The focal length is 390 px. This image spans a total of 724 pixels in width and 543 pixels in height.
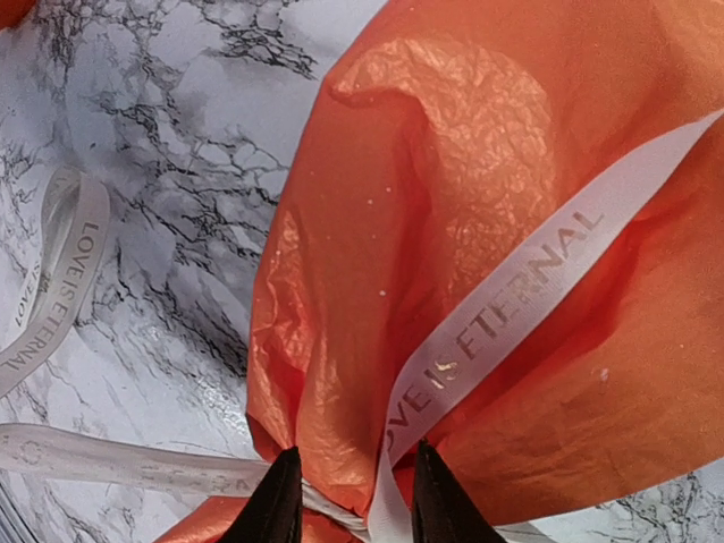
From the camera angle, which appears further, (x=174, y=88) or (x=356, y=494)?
(x=174, y=88)

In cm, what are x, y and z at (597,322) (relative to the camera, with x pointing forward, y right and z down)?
(9.7, 6.7, 1.5)

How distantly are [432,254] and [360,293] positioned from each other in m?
0.029

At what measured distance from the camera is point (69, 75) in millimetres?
207

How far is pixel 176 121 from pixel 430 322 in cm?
16.5

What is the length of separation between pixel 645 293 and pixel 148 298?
0.673ft

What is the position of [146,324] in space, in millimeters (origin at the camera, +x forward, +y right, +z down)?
(175, -108, 27)

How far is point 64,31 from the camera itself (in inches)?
8.57

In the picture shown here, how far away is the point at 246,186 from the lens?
17.2 cm

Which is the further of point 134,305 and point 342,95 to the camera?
point 134,305

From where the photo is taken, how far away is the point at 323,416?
4.41 inches

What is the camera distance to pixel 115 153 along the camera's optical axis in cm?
18.9

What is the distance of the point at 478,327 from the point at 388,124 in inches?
2.73

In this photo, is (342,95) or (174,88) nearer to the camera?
(342,95)

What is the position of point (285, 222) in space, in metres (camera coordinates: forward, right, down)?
(0.119, -0.024, -0.015)

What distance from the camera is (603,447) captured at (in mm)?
83

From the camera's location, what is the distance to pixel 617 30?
0.095 m

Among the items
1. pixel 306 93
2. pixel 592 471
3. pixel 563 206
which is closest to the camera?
pixel 592 471

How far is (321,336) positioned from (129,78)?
208 millimetres

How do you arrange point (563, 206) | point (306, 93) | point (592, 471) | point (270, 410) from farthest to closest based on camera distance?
1. point (306, 93)
2. point (270, 410)
3. point (563, 206)
4. point (592, 471)

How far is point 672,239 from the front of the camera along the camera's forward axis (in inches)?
3.61

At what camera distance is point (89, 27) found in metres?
0.210

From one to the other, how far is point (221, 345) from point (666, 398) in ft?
0.552
